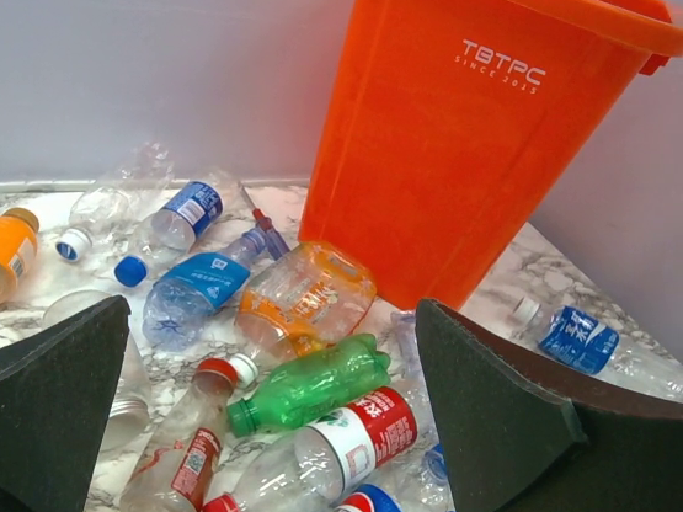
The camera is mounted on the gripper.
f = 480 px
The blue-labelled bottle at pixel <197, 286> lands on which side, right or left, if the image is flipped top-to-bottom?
left
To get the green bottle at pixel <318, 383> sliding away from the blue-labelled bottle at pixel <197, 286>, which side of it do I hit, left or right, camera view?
left
